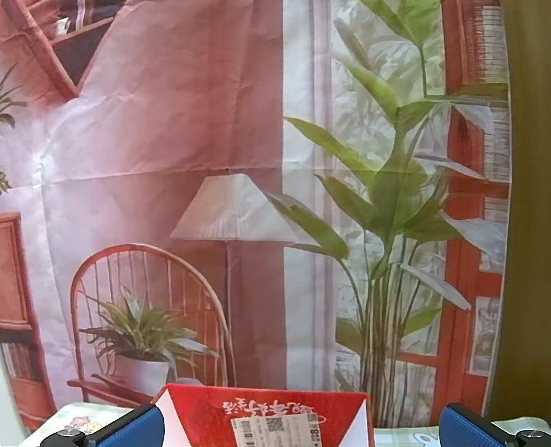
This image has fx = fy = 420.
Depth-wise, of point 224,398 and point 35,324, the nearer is point 224,398.
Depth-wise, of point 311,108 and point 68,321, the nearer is point 311,108.
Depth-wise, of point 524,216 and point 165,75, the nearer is point 524,216.
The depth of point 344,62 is seventy-one centimetres.
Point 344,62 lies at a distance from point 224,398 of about fifty-nine centimetres.
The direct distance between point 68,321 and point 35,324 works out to thirteen centimetres.
